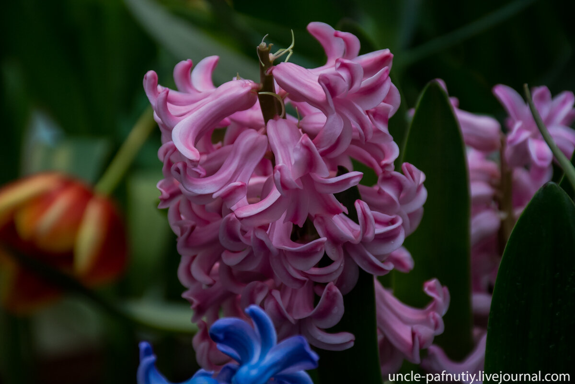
(1) Find the distance between the broad green leaf seen at (440, 217) and the camera.
(1) 29 centimetres
(2) 53 centimetres
(3) 99 centimetres
Solution: (1) 29 centimetres
(2) If I drew a straight line from the broad green leaf seen at (440, 217) to the red and yellow tulip petal seen at (99, 243), how long would it be?
(1) 21 centimetres
(2) 43 centimetres
Solution: (1) 21 centimetres
(3) would the red and yellow tulip petal seen at (99, 243) be more than 1 centimetre across
(1) No
(2) Yes
Solution: (2) Yes
